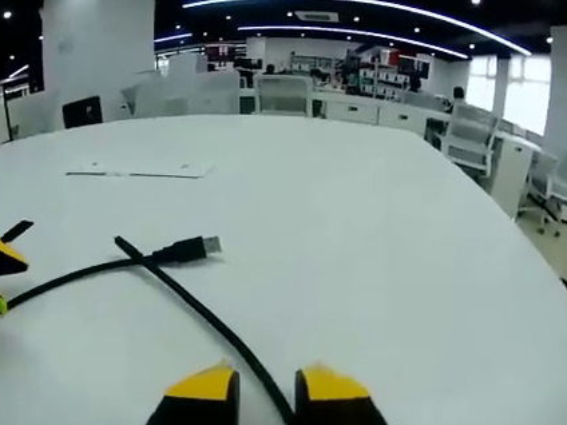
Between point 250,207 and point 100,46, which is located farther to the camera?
point 100,46

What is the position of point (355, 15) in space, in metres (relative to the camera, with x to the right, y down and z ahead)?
(1.570, -4.172, 4.742)

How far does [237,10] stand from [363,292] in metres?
6.006

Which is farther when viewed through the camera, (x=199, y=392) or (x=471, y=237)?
(x=471, y=237)

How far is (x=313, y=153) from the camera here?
493 mm

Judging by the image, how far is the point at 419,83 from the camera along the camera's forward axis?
4029 millimetres

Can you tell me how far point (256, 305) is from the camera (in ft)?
0.546

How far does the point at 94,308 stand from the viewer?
0.148 m

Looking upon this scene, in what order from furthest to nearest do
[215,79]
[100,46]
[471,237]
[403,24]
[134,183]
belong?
[403,24] > [100,46] > [215,79] > [134,183] > [471,237]

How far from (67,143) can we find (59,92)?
8.170 feet

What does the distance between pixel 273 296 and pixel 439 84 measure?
692.6cm

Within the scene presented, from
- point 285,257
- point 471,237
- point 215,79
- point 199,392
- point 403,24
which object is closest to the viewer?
point 199,392

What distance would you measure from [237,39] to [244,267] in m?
6.075

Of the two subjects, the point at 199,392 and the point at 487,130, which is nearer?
the point at 199,392

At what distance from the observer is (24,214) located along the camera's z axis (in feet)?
0.848

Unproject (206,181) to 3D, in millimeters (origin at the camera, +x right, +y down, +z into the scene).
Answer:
(-97, -41, 349)

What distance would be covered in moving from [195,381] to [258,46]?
608.2cm

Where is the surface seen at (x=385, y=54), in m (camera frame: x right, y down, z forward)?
(2.258, -3.462, 5.148)

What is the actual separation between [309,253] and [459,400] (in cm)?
15.3

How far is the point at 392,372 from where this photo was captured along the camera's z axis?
0.124 metres

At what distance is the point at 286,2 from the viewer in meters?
4.269

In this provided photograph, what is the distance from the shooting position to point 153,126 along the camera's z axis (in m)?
0.770

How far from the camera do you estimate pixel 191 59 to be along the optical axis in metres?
2.061
